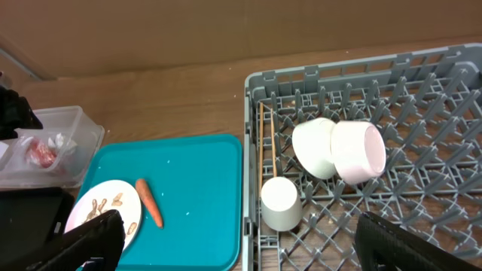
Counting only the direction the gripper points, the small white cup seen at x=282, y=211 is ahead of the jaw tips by 21.8 centimeters.
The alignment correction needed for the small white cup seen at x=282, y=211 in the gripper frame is 6.4 centimeters right and 19.1 centimeters down.
